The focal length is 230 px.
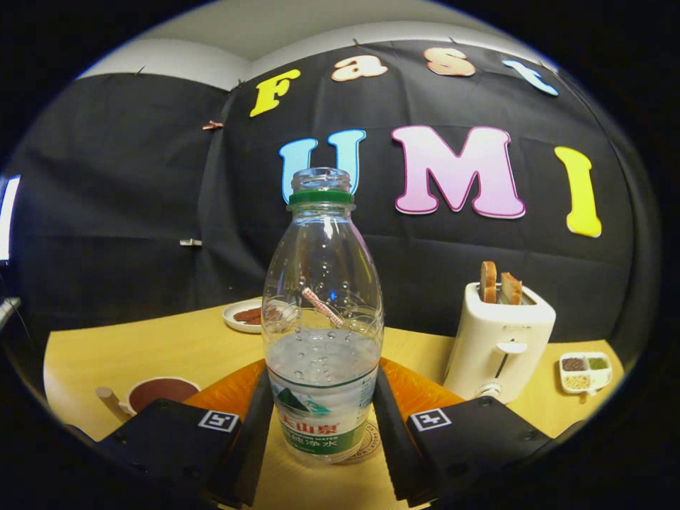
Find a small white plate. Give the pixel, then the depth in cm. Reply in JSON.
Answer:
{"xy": [246, 315], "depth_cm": 56.4}

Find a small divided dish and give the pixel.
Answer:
[584, 372]

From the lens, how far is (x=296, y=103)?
2.430 ft

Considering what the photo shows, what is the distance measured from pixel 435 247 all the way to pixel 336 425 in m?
0.521

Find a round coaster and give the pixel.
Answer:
(367, 442)

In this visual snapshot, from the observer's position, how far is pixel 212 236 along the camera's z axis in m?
0.961

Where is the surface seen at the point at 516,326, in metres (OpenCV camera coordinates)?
(0.189, 0.084, 0.182)

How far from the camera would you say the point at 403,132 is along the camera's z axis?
0.558 metres

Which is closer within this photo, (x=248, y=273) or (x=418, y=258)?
(x=418, y=258)

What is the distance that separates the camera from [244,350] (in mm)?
394

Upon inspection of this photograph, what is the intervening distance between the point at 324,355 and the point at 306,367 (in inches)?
0.42

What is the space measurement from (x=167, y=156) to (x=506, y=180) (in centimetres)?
127.5

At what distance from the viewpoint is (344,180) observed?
0.351 feet

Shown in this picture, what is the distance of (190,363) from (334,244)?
0.404 m

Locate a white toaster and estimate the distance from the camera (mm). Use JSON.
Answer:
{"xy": [500, 341], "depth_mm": 189}

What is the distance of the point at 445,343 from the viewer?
0.419 meters

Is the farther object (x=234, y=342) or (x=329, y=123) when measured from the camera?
(x=329, y=123)

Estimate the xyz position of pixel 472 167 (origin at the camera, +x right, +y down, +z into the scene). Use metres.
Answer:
(0.338, -0.256, 0.482)

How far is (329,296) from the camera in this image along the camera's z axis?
0.309 ft

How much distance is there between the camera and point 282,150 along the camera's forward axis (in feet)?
2.529

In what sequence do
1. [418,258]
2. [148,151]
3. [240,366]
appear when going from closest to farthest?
[240,366], [418,258], [148,151]

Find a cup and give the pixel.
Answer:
[160, 392]
